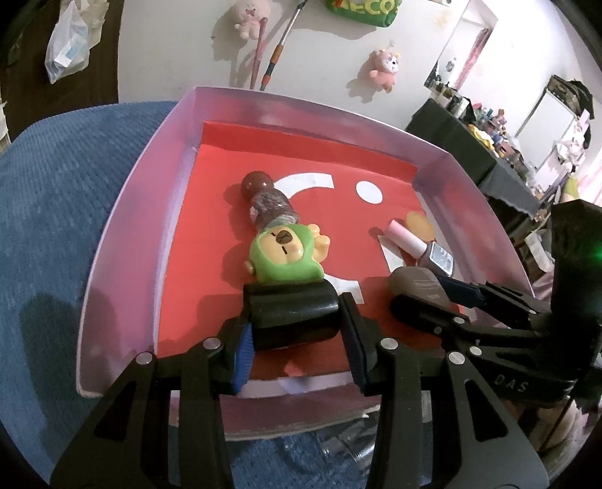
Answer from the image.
| pink-walled box pixel | (124, 211) |
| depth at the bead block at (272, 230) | Not visible |
